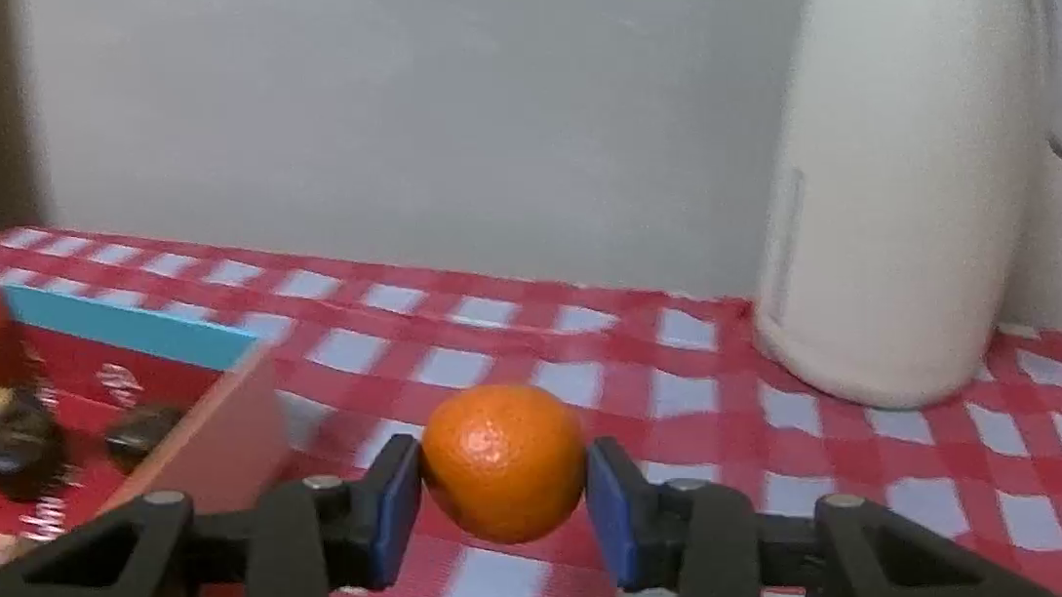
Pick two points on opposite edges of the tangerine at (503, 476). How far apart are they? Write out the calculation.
True size: about 2.8 cm
Opposite edges: (503, 385), (503, 542)
Size in pixels = 542 - 385 = 157 px
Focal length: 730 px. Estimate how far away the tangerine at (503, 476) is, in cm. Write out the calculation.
Depth = focal length * true size / size in pixels = 730 * 2.8 / 157 = 13.0 cm
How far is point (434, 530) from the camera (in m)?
0.255
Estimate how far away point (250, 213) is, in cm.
52.6
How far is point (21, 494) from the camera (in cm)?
24.3
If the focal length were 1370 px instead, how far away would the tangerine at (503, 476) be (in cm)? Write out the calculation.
Depth = focal length * true size / size in pixels = 1370 * 2.8 / 157 = 24.4 cm
